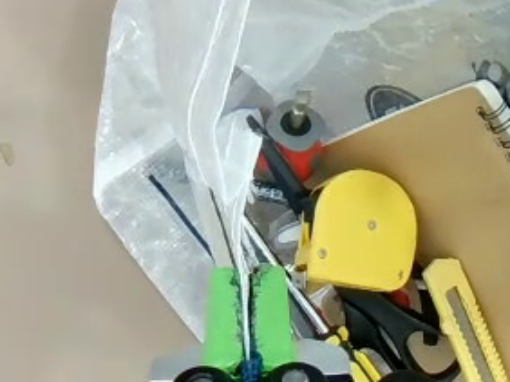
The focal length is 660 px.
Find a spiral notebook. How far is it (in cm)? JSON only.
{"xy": [509, 250], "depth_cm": 29.6}
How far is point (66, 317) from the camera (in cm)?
35.2
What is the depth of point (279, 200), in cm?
33.4
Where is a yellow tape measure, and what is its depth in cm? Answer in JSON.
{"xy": [360, 232], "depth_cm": 31.5}
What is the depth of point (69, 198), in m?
0.353
